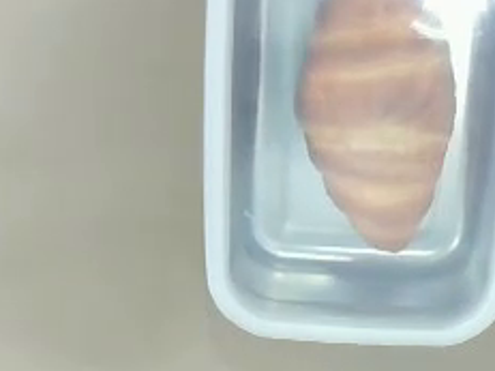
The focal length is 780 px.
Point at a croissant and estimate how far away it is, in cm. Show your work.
Pixel: (376, 86)
Edge pixels: (302, 70), (455, 111)
Apparent size = √((455 - 302)² + (111 - 70)²) = 158 px
True size ≈ 6.8 cm
Depth = focal length · true size / apparent size = 780 · 6.8 / 158 = 33.6 cm
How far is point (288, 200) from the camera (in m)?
0.381
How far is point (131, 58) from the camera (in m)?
0.362
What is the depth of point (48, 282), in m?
0.405
